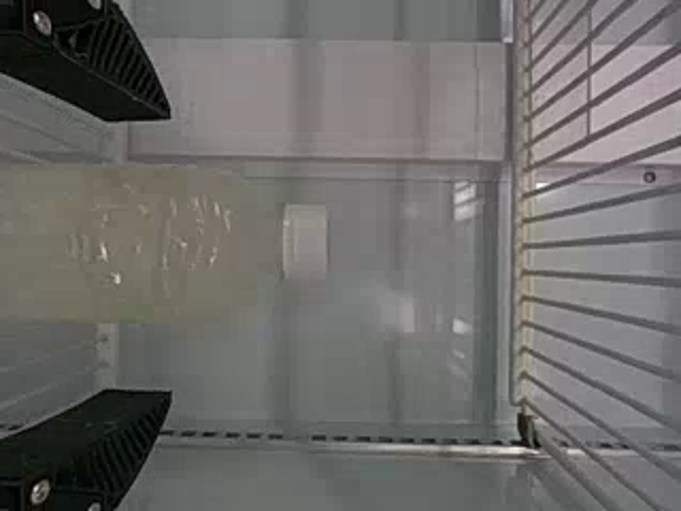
Is it the spot at <443, 411> or the spot at <230, 290> that's closer to the camera?
Answer: Closer: the spot at <230, 290>
camera to the spot at <592, 265> distance pls
Answer: It's 335mm away.
Measure the spot at <228, 262> to the spot at <592, 265>, straight line.
Answer: I'd say 278mm.
